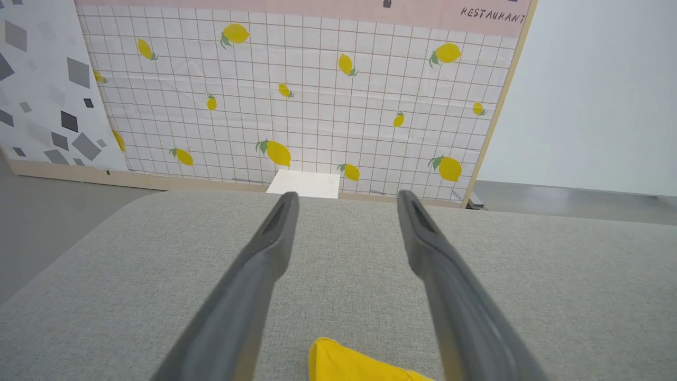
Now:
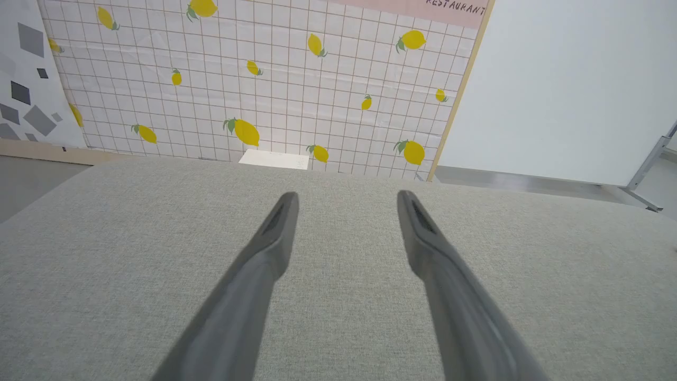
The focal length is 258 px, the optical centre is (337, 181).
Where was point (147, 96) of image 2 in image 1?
[184, 121]
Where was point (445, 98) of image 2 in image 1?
[483, 111]
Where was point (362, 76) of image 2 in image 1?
[394, 93]
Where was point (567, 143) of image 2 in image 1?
[619, 153]
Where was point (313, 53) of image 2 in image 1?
[344, 73]
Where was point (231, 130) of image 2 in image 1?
[264, 151]
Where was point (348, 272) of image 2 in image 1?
[406, 333]
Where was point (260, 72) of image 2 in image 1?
[291, 94]
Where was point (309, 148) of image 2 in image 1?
[340, 167]
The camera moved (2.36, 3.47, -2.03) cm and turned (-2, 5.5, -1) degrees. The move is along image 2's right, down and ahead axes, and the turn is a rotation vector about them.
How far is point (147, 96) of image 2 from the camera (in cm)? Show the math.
Same point in image 1: (184, 121)
Lens distortion: small
Without the rotation = (184, 121) rotated by (2, -5.5, 1) degrees = (148, 104)
Disparity in y = 104 − 96 = 8 px, too small to triangulate
Depth ≈ 81.5 cm
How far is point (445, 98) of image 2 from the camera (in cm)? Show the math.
Same point in image 1: (483, 111)
Lens distortion: small
Without the rotation = (483, 111) rotated by (2, -5.5, 1) degrees = (454, 107)
Disparity in x = 454 − 445 = 9 px, too small to triangulate
Depth ≈ 83.7 cm
